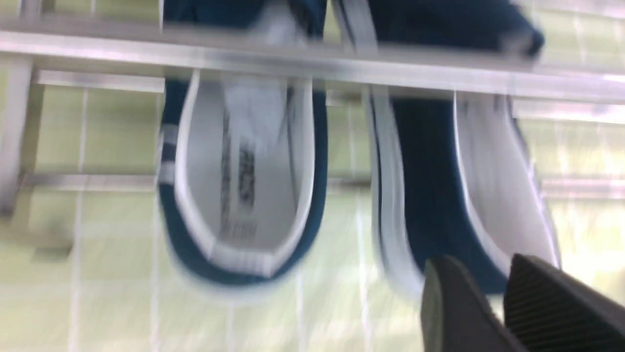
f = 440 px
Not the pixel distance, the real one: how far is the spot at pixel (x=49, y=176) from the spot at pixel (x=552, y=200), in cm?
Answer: Around 38.4 centimetres
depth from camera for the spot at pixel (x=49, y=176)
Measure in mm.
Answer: Around 293 millimetres
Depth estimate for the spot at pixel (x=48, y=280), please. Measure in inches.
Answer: Around 11.0 inches
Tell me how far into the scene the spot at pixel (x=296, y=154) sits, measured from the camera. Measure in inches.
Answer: Around 8.0 inches
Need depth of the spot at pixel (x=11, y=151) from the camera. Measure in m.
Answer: Around 0.291 metres
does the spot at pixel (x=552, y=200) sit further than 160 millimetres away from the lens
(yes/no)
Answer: Yes
